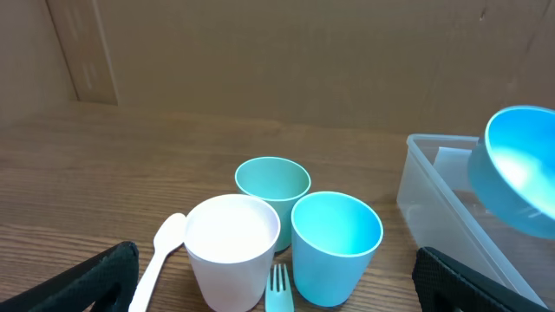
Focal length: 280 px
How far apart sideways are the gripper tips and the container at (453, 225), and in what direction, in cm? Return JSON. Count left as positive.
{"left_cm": -15.8}
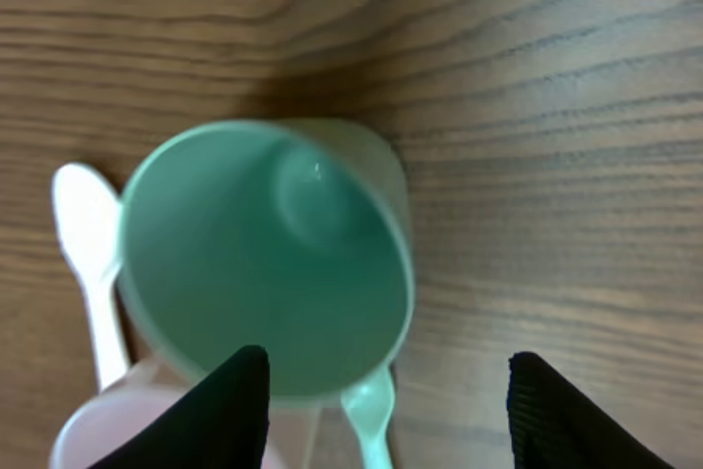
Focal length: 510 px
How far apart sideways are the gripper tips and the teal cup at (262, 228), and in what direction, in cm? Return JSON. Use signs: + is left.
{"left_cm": 4.8}
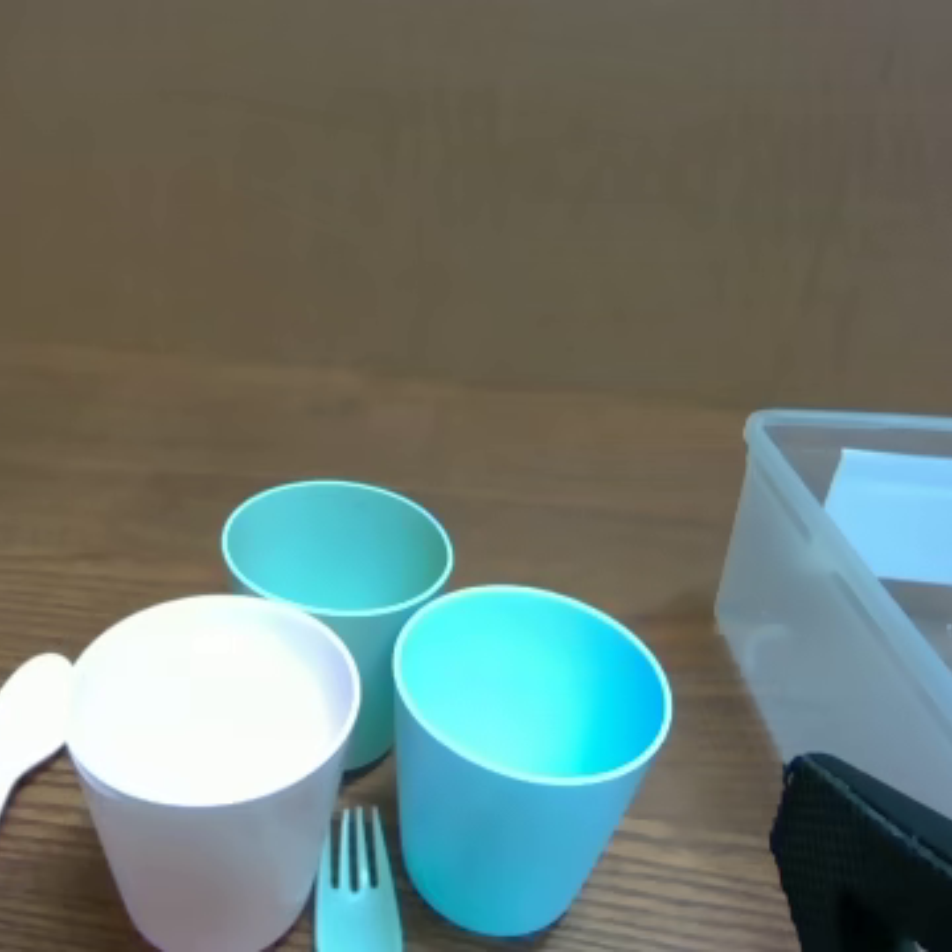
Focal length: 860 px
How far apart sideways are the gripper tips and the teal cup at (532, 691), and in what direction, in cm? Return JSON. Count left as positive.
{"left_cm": -5.6}
